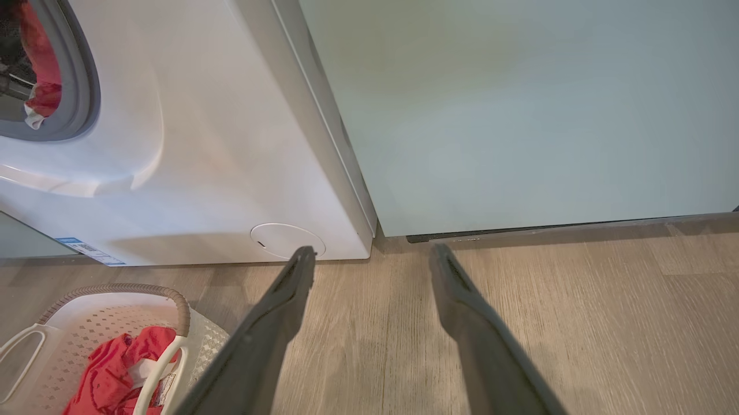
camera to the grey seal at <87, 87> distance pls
Roughly 24.9cm from the viewpoint.
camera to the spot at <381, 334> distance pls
Roughly 39.6cm from the viewpoint.
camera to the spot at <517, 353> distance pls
Roughly 6.4cm from the viewpoint.
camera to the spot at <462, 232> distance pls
Roughly 38.0cm from the viewpoint.
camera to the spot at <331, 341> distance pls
Roughly 40.8cm from the viewpoint.
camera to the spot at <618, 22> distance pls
Roughly 16.7cm from the viewpoint.
